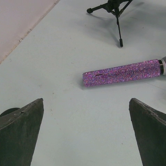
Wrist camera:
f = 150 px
### How far apart are point <80, 152> and the purple glittery microphone at <122, 72> in real space, point to point? Use inches.
8.0 inches.

### Which is at a greater distance from the camera, point <148, 127> or the purple glittery microphone at <122, 72>?
The purple glittery microphone at <122, 72>.

### From this vantage point, how far off is point <69, 89>? Use inches.
16.0 inches.

### What distance is point <80, 152> from the camera at? Use inches.
12.9 inches.

### Relative to the camera, is point <151, 131> nearer than point <3, 59>? (yes/no)
Yes.

### What depth would a depth sensor at the camera report for point <137, 116>? Use inches.
4.9 inches.

### What's the z-distance of point <139, 26> from the camera? Use inches.
17.3 inches.

